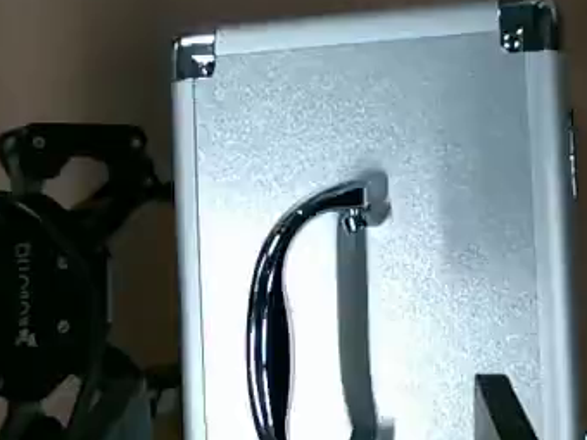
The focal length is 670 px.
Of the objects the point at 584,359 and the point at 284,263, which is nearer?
the point at 284,263

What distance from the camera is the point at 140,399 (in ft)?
0.485

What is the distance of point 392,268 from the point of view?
252 millimetres

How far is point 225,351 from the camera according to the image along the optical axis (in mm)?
271

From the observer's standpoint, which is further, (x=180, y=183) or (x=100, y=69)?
(x=100, y=69)

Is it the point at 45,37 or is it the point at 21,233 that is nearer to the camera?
the point at 21,233

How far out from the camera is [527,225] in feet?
0.777

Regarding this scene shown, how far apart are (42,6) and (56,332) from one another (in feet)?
0.966

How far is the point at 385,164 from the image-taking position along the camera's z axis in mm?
250

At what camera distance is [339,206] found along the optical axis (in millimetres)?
248

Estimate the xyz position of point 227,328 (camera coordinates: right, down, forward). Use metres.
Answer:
(-0.025, 0.042, 0.270)

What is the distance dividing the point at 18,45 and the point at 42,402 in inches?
11.55

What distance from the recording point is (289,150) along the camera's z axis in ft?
0.856

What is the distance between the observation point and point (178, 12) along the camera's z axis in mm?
444

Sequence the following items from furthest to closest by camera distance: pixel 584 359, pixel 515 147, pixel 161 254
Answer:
pixel 161 254 → pixel 584 359 → pixel 515 147

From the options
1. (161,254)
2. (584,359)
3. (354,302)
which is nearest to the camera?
(354,302)

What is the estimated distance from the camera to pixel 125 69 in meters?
0.458

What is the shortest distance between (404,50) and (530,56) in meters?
0.046

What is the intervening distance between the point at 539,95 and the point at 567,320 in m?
0.082

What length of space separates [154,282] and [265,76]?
236 mm

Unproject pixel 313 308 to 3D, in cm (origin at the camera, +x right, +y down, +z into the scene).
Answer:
(0.8, 3.3, 26.2)

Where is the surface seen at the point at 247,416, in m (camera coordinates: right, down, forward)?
(-0.017, 0.075, 0.269)

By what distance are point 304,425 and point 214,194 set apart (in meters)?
0.096
